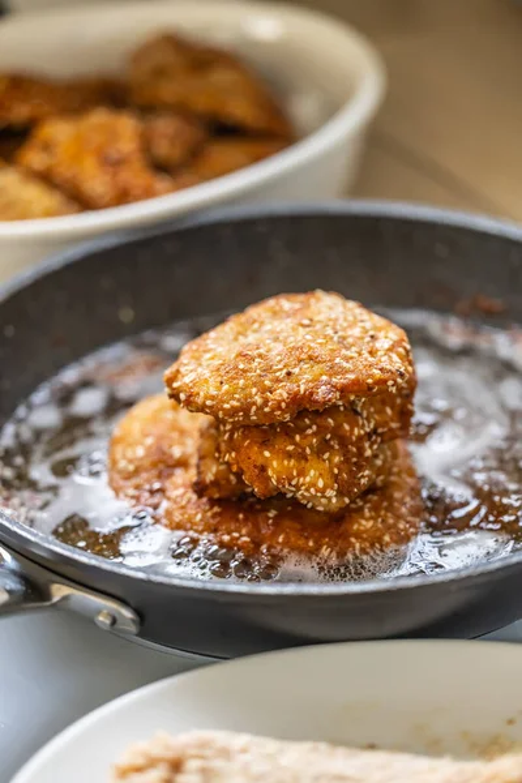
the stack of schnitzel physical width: 12.5 cm
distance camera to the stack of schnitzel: 61.9 cm
